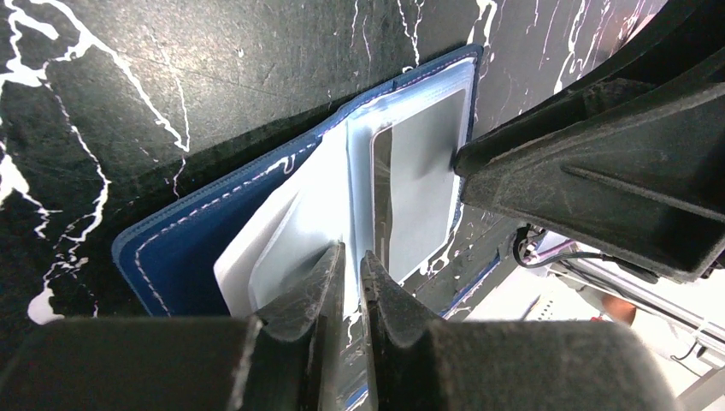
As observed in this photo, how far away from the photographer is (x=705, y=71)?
0.346 ft

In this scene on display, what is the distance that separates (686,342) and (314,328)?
908mm

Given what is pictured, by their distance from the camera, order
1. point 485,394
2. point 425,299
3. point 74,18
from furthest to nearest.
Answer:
point 425,299, point 74,18, point 485,394

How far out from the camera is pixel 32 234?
0.242 feet

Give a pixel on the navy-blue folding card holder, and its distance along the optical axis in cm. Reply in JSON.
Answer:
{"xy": [171, 257], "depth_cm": 9.4}

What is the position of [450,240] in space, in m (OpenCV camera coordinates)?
(0.065, 0.021, 0.254)

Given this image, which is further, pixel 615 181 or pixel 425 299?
pixel 425 299

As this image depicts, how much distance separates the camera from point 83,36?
2.59 inches

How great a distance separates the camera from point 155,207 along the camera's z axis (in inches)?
3.54

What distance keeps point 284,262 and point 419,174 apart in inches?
3.08

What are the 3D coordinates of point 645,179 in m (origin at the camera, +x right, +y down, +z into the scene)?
(0.099, -0.010, 0.125)

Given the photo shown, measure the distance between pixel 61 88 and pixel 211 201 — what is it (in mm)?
39

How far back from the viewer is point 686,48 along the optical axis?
0.422ft

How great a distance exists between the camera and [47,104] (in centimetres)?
6.6

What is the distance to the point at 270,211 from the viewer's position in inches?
4.24

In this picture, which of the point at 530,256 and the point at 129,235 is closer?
the point at 129,235

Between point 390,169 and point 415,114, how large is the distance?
0.024 metres

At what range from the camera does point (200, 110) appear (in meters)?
0.087
